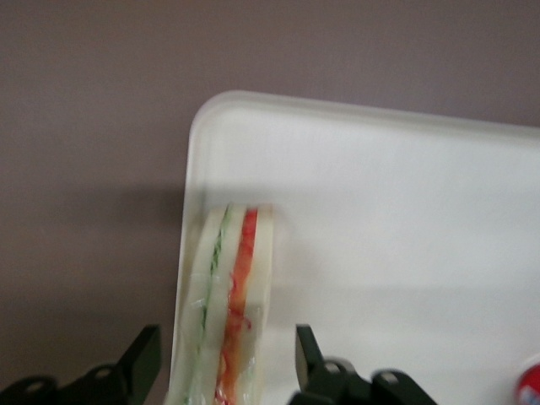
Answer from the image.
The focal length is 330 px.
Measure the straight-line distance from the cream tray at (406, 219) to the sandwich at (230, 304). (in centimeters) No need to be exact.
about 14cm
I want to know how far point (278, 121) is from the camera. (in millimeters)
about 233mm
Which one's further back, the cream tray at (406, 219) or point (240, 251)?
the cream tray at (406, 219)
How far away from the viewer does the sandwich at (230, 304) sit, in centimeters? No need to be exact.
about 18cm
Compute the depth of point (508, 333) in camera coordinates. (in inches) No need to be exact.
about 10in
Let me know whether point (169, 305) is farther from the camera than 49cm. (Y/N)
N
